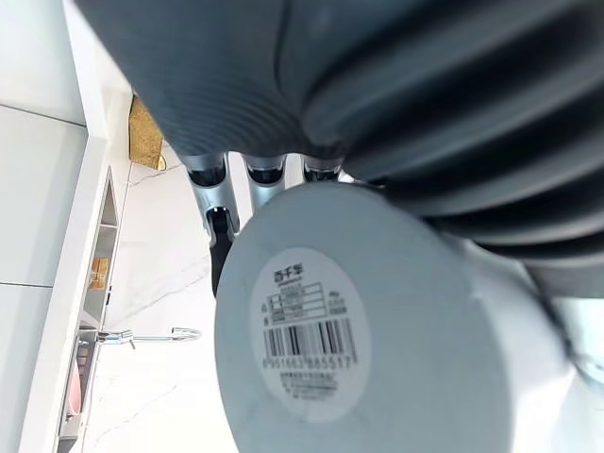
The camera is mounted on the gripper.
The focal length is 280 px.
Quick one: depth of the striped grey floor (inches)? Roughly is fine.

I'd need a view that shows the striped grey floor, and this one doesn't.

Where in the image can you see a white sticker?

column 311, row 330

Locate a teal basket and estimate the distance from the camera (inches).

No teal basket in view, so I can't say.

